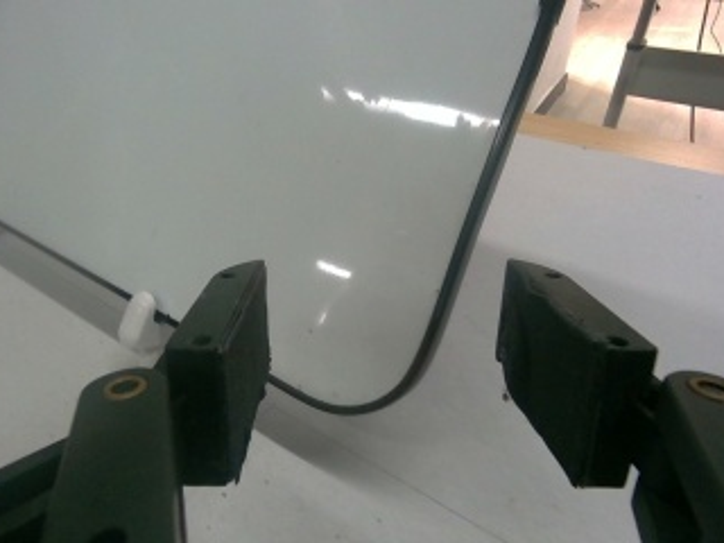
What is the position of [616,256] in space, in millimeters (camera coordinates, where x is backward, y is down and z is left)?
(-272, -8, -138)

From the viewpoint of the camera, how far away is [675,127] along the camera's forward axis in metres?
1.838

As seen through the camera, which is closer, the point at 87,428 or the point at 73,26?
the point at 87,428

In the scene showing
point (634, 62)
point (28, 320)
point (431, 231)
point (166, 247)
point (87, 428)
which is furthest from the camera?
point (634, 62)

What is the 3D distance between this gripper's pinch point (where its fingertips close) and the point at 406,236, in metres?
0.051

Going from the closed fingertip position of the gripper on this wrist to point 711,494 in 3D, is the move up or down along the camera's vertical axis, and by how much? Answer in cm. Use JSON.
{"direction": "down", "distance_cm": 1.7}

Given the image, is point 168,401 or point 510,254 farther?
point 510,254

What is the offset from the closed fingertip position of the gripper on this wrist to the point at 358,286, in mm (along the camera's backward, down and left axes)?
(-52, -2, 5)

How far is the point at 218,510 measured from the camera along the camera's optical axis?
164 millimetres

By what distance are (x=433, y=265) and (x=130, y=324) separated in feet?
0.407

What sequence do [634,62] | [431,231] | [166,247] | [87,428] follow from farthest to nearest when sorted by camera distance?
[634,62] > [166,247] > [431,231] > [87,428]

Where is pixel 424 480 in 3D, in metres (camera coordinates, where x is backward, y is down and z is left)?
(-0.175, 0.074, -0.022)

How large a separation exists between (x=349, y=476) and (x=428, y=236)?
0.090 metres

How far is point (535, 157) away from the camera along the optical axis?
0.360 metres

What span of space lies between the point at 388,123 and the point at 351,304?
62 millimetres

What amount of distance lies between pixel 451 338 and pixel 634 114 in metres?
2.059

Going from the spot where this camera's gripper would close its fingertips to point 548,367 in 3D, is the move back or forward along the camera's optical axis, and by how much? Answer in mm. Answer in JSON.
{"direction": "back", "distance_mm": 28}

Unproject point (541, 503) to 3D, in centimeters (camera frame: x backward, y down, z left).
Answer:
(-16.9, 7.9, -6.1)

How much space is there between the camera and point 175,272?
7.74 inches

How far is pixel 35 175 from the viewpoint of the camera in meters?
0.241

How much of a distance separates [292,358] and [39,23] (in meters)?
0.233

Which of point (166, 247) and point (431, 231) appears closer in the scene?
point (431, 231)

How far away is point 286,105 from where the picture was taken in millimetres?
181

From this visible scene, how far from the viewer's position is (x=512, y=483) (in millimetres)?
175

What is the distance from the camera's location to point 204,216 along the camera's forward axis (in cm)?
19.3

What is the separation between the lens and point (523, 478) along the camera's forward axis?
17.6cm

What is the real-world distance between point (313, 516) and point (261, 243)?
0.097 metres
